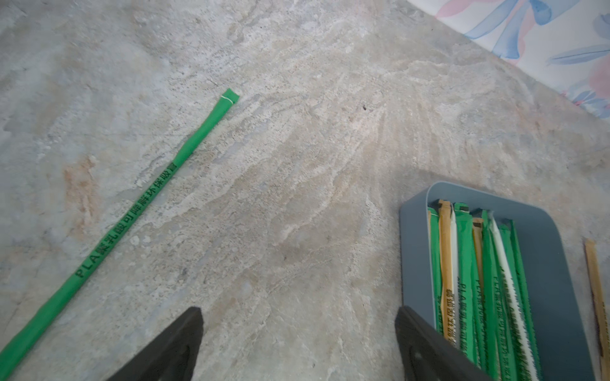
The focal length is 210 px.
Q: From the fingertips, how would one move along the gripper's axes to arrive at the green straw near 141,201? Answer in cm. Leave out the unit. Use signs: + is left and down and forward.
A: (11.6, -1.3, 7.4)
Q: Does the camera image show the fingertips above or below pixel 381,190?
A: below
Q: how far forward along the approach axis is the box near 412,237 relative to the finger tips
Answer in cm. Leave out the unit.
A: 9.6
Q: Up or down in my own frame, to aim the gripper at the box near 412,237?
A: down
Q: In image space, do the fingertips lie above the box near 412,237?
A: no
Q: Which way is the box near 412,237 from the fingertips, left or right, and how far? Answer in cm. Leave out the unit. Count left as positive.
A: -10.2
